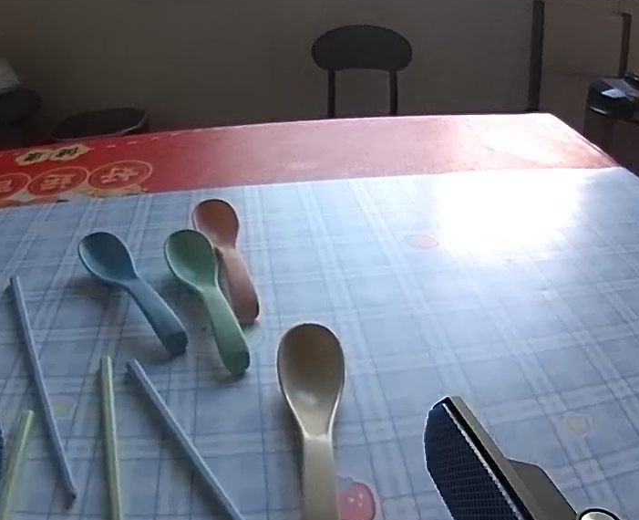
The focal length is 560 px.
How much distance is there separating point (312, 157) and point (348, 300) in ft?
0.898

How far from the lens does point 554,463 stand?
0.254 meters

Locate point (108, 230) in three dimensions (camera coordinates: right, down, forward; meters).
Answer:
(-0.182, -0.026, 0.466)

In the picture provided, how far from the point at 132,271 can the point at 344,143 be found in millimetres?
342

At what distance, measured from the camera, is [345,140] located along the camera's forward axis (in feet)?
2.167

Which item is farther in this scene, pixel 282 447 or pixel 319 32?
pixel 319 32

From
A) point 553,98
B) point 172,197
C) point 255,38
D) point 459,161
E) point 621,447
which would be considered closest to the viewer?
point 621,447

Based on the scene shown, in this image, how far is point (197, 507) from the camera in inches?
9.13

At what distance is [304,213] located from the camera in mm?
491

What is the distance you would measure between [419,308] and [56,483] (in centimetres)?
24.5

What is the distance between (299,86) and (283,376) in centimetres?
121.2

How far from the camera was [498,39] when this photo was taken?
142.6 centimetres

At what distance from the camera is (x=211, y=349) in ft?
1.086

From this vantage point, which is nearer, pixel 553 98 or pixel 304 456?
pixel 304 456

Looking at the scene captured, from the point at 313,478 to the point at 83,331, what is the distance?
19.5 cm

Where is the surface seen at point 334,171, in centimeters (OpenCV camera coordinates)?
(1.6, -9.0, 57.5)

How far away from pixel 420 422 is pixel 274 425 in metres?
0.076

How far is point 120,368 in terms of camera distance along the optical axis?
312 mm

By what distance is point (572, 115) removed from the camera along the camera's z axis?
156.3cm

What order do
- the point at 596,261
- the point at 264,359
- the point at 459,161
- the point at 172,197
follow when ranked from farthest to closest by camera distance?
the point at 459,161 → the point at 172,197 → the point at 596,261 → the point at 264,359

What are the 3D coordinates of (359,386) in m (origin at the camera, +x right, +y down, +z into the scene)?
(0.023, 0.069, 0.306)

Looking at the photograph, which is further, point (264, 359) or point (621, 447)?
point (264, 359)

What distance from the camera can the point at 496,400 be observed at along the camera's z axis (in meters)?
0.293
